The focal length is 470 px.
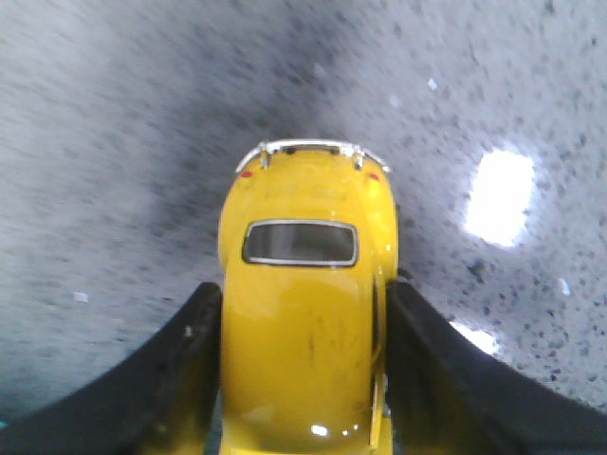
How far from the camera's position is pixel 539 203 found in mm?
138

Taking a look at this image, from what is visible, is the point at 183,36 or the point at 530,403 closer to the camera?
the point at 530,403

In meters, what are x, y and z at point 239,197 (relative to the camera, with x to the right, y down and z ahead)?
(-0.015, -0.003, 0.110)

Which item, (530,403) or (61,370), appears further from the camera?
(61,370)

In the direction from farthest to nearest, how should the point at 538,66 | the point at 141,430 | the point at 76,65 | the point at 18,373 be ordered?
the point at 18,373
the point at 76,65
the point at 538,66
the point at 141,430

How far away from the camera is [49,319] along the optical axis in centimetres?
16.9

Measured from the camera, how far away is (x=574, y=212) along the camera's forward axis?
13.7cm

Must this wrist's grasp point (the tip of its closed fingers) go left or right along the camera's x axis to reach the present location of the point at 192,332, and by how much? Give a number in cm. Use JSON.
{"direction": "left", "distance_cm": 2.0}

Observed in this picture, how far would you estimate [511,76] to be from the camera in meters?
0.134

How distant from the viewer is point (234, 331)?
8.5 centimetres

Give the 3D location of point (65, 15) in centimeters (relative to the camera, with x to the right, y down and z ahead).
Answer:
(-7.7, -6.2, 15.2)

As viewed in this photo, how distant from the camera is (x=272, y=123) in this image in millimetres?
147

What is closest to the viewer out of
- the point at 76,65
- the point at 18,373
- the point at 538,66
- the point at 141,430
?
the point at 141,430

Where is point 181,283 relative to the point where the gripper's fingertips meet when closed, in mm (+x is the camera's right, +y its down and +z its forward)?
(-41, -7, 43)

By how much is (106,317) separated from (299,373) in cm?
10.3

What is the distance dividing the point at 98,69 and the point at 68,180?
0.039 m

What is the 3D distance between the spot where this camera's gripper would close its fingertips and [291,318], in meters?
0.027

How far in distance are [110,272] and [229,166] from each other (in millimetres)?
57

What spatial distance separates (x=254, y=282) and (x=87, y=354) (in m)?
0.107

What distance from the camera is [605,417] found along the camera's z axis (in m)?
0.065

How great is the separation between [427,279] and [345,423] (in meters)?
0.068

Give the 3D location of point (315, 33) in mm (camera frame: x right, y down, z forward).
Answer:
(3, -52, 141)

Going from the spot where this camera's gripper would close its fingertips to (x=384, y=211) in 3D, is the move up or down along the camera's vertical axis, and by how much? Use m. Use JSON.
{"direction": "up", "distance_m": 0.032}

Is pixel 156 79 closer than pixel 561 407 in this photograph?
No

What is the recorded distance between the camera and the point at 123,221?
6.28 inches

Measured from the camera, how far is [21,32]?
0.155 metres
